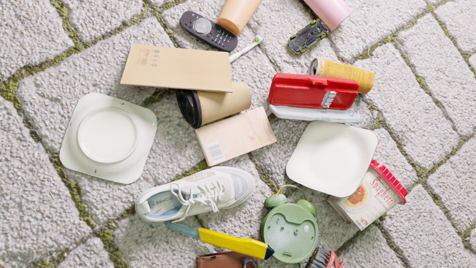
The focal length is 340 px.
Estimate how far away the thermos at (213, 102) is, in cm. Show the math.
Edge pixels: (180, 110), (251, 101)
Physical span across the line of sight ≈ 14.7 cm
Span in pixels = sqrt((251 - 180)^2 + (110 - 101)^2) = 72 px
Distance from the camera = focal length * physical span / span in pixels = 340 * 14.7 / 72 = 69.4 cm
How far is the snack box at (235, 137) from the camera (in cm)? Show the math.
Edge pixels: (201, 148), (269, 122)
Physical span across the line of sight ≈ 15.6 cm
Span in pixels = sqrt((269 - 201)^2 + (148 - 122)^2) = 73 px
Distance from the camera = focal length * physical span / span in pixels = 340 * 15.6 / 73 = 72.7 cm
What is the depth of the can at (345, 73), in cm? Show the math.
Edge pixels: (309, 65), (373, 84)
Physical span across the line of sight ≈ 15.5 cm
Span in pixels = sqrt((373 - 309)^2 + (84 - 65)^2) = 67 px
Distance from the camera = focal length * physical span / span in pixels = 340 * 15.5 / 67 = 78.7 cm
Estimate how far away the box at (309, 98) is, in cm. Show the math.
Edge pixels: (268, 95), (354, 101)
Physical span across the line of sight ≈ 18.7 cm
Span in pixels = sqrt((354 - 268)^2 + (101 - 95)^2) = 86 px
Distance from the camera = focal length * physical span / span in pixels = 340 * 18.7 / 86 = 73.9 cm
